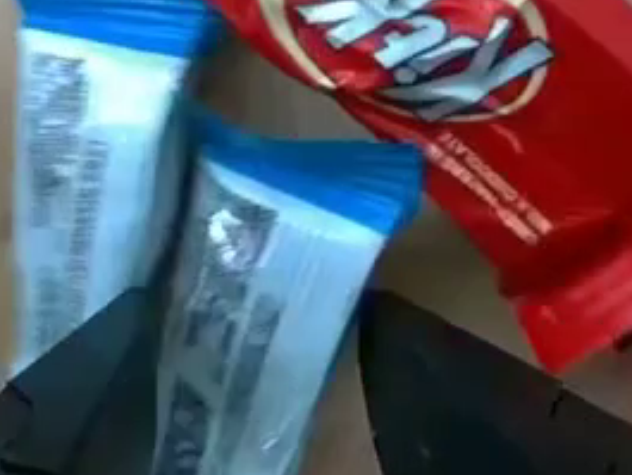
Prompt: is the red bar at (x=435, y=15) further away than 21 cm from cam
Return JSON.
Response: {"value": false}

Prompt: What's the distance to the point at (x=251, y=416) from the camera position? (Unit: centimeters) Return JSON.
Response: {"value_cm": 10.9}

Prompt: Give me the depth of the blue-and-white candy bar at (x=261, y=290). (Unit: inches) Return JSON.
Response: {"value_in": 4.0}

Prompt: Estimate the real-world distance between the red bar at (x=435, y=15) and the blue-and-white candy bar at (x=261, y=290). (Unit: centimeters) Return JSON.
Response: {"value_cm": 4.0}

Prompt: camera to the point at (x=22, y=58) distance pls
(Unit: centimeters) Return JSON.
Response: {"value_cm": 10.6}

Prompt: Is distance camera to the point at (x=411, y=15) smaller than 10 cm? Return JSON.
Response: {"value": true}

